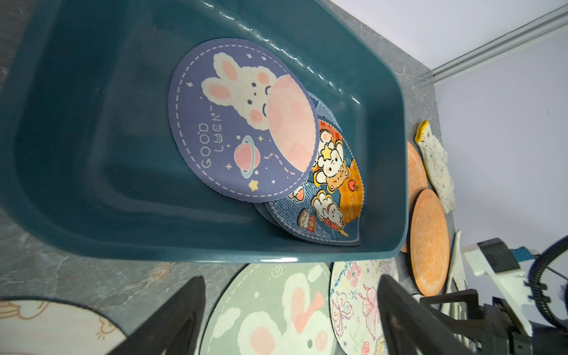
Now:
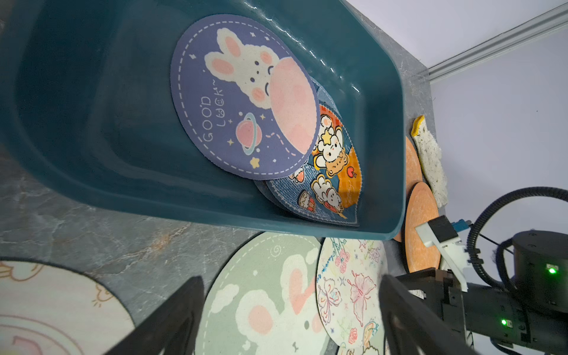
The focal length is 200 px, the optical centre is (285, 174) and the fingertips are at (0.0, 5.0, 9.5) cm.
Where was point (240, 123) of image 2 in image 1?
[238, 146]
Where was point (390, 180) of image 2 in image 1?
[392, 192]
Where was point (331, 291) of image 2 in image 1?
[343, 305]
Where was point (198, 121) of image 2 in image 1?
[196, 148]
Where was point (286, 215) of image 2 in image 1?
[286, 238]
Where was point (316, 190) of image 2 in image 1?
[317, 207]
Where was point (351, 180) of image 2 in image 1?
[352, 193]
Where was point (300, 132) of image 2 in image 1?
[299, 150]
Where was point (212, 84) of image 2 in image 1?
[209, 110]
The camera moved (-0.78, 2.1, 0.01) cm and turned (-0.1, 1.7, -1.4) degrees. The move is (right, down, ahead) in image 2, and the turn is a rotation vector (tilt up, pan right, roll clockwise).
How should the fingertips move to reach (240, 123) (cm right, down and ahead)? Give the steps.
Match in image 1: (238, 146)
Lens distortion: small
With the camera's turn undone = (238, 146) rotated by (0.1, -1.7, 1.4) degrees = (232, 144)
Parallax in y = 144 - 123 = 21 px
Pixels from centre = 144 - 174 = -30 px
Depth = (focal length · move down - pixels from centre · move ahead) / parallax = (200 · 2.1 - (-30) · 0.01) / 21 = (420 - (-0.3)) / 21 = 420.3 / 21 = 20.0 cm
Right of the camera ≈ -4.6 cm
Down from the camera ≈ -4.9 cm
Offset = (right, down, depth) - fingertips = (-4.6, -4.9, 20.0) - (0.0, 5.0, 9.5) = (-4.6, -9.9, 10.5) cm
Between the fingers? no
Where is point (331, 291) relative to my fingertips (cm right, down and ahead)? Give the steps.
Match in image 1: (343, 305)
Lens distortion: small, but non-square pixels can throw off triangulation
Depth by eye ≈ 27.3 cm
Right of the camera ≈ 6.3 cm
Down from the camera ≈ 15.0 cm
Offset = (right, down, depth) - fingertips = (6.3, 15.0, 27.3) - (0.0, 5.0, 9.5) = (6.3, 10.0, 17.8) cm
Between the fingers? no
